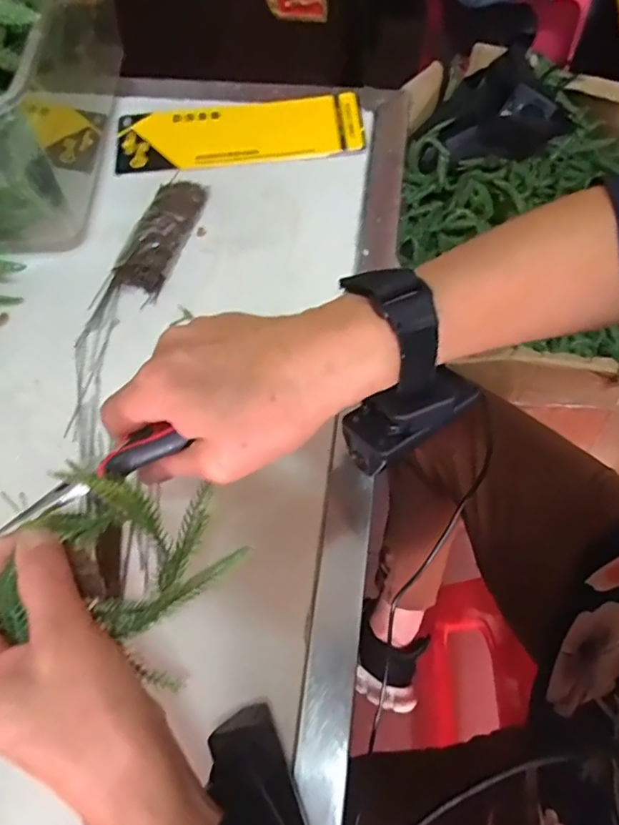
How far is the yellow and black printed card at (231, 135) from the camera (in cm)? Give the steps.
Opposite edges: (124, 131), (359, 106)
Actual size ≈ 21.6 cm
Size in the image = sqrt((359 - 124)^2 + (131 - 106)^2) = 236 px
Focal length ≈ 560 px
Distance from the camera = focal length * actual size / size in the image = 560 * 21.6 / 236 = 51.3 cm
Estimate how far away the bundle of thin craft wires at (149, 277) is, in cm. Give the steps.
Opposite edges: (191, 182), (79, 460)
Actual size ≈ 22.9 cm
Size in the image = sqrt((191 - 79)^2 + (460 - 182)^2) = 300 px
Distance from the camera = focal length * actual size / size in the image = 560 * 22.9 / 300 = 42.7 cm
